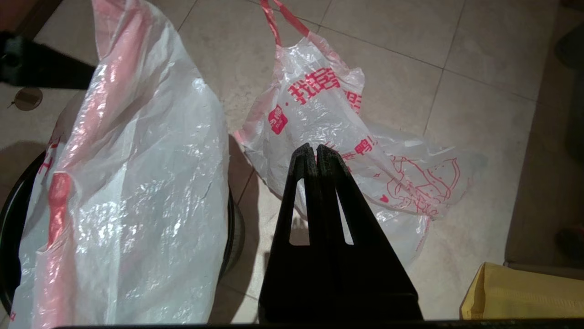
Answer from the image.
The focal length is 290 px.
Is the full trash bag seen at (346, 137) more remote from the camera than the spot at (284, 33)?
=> no
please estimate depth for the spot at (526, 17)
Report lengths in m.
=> Close to 0.657m.
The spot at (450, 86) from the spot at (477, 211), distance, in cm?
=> Just about 26.9cm.
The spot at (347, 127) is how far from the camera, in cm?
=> It's roughly 39.2cm from the lens.
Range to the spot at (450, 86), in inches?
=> The depth is 24.6in.
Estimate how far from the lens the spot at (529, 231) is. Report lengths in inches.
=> The camera is 22.1in from the spot at (529, 231).
